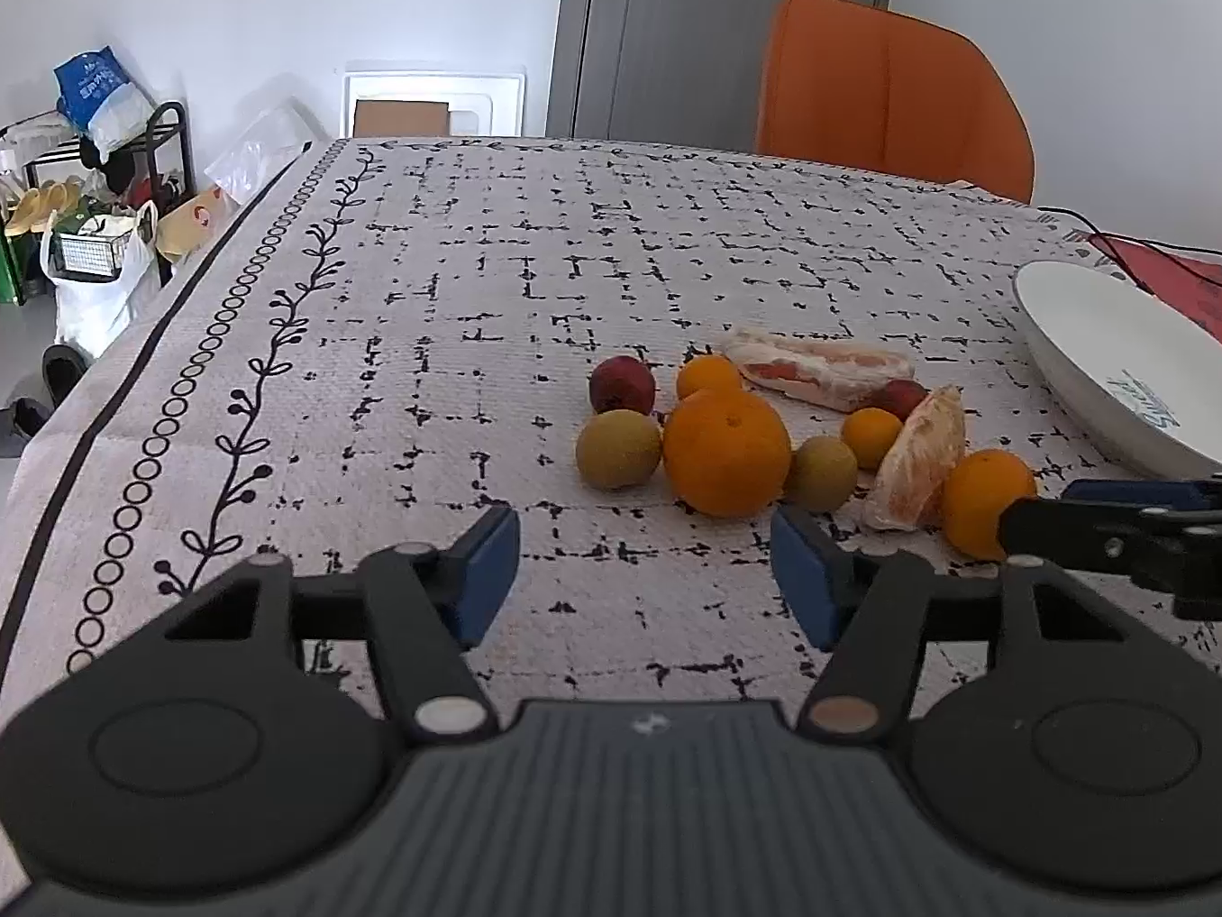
> If the image were flipped only top to bottom, which side of the smaller orange near (988, 481) would the red fruit near (622, 382) be on, left or right?
left
> Does nudging the large orange near (727, 448) on its left side, as the camera sees it, move it farther or closer, relative to the smaller orange near (988, 481)?
closer
